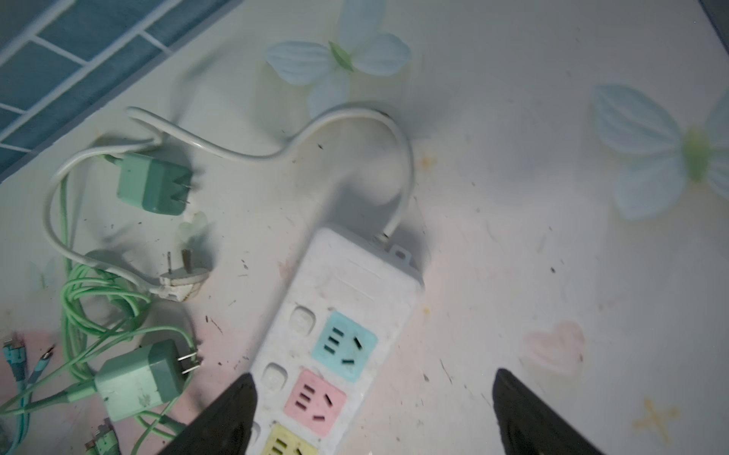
(1) Which direction in the camera image, right or left, would you advise sending the gripper so it ends up farther from the white plug at (180, 281)?
Solution: right
(2) If the two vertical halves of the frame changed places, would the white plug at (180, 281) be found to the right of the centre line?
Solution: yes
(3) Nudging the green charger plug at (153, 188) sideways with fingers on its right side in the camera's view: toward the gripper or away from the gripper?
Solution: away from the gripper
